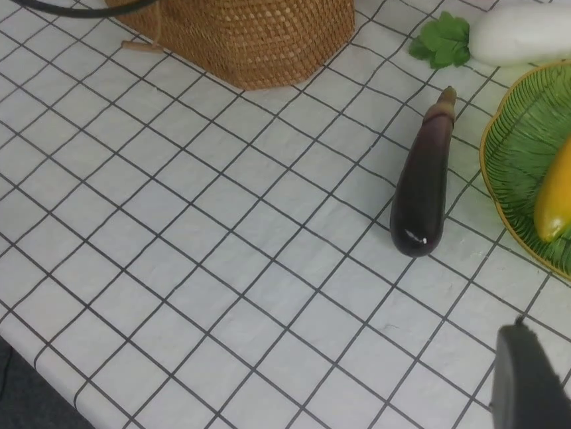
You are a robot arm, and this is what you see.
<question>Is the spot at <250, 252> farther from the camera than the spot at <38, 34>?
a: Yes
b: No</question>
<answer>b</answer>
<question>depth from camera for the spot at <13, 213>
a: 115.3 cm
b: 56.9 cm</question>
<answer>b</answer>
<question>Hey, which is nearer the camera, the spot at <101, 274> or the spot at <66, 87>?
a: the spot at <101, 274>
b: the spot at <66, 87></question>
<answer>a</answer>
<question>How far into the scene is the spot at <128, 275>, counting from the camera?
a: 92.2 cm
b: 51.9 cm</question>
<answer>b</answer>
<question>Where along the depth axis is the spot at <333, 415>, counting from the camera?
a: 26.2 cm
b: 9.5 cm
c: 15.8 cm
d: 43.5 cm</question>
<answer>d</answer>
